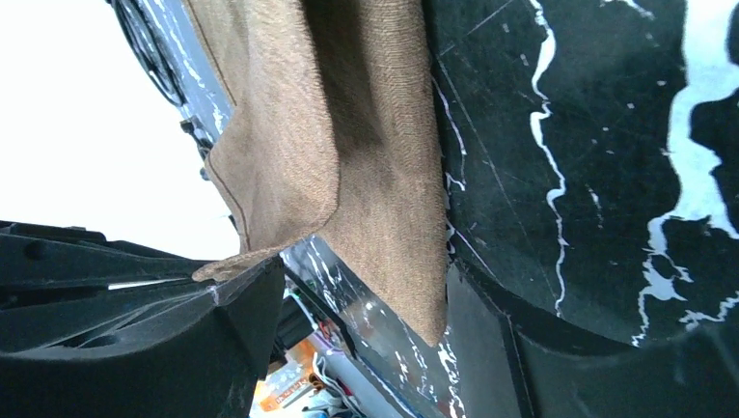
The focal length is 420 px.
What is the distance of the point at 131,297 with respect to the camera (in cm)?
18.4

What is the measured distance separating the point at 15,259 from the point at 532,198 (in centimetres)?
19.1

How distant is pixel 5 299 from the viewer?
16.1 cm

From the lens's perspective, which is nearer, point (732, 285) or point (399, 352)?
point (732, 285)

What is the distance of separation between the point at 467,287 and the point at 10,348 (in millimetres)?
168

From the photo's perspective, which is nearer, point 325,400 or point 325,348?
point 325,348

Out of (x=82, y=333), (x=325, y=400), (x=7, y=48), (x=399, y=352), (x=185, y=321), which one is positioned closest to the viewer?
(x=185, y=321)

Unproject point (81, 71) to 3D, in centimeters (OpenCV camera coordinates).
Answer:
(-39.9, -19.0, 59.4)

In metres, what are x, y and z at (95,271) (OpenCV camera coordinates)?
(-0.115, 0.027, 0.179)

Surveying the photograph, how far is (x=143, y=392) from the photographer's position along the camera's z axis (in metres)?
0.063

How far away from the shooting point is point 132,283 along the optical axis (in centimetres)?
18.7

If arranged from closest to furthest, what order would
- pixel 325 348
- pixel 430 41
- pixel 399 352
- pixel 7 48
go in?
1. pixel 430 41
2. pixel 399 352
3. pixel 7 48
4. pixel 325 348

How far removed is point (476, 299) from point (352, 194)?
121mm

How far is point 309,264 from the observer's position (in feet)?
1.516

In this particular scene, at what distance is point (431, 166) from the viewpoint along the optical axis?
0.491 feet

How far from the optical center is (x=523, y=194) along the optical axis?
13.3 cm

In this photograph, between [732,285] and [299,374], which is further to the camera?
[299,374]

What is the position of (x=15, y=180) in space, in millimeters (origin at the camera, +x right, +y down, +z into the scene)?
(-488, -40, 591)

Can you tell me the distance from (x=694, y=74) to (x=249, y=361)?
0.391ft

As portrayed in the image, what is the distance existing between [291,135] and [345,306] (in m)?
0.284

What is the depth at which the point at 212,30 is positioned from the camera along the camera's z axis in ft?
0.958

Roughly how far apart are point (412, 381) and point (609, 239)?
297 millimetres

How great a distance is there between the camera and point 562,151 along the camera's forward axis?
111 millimetres
